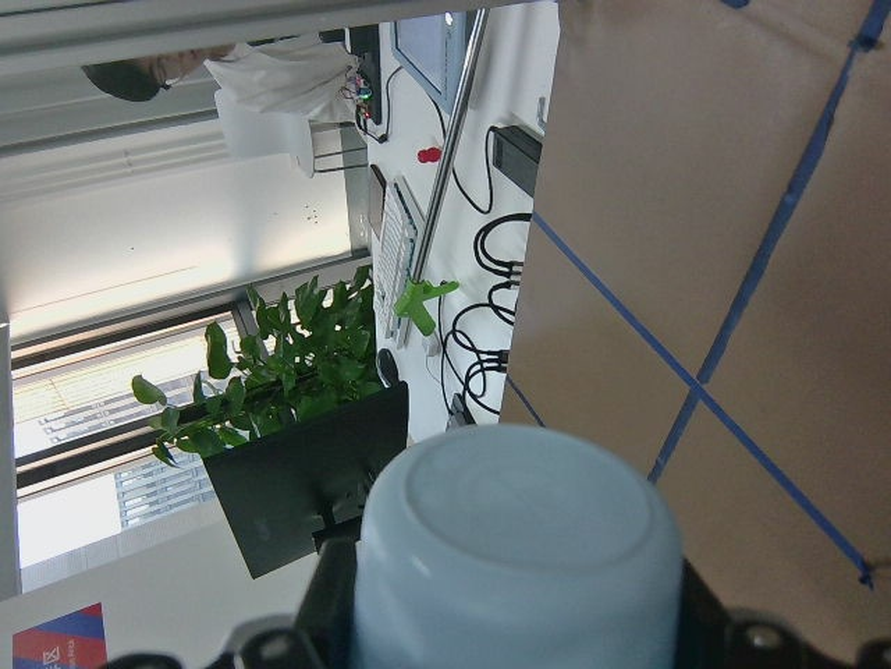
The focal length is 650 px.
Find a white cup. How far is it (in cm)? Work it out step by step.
Location: (518, 549)
Edge pixels: (358, 547), (680, 547)
Size in pixels = 680 − 358 = 322 px
True size ≈ 5.7 cm
Distance from the camera = focal length × true size ÷ size in pixels = 650 × 5.7 ÷ 322 = 11.5 cm
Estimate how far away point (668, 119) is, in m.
0.432
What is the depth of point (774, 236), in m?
0.384
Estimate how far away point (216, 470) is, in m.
0.916
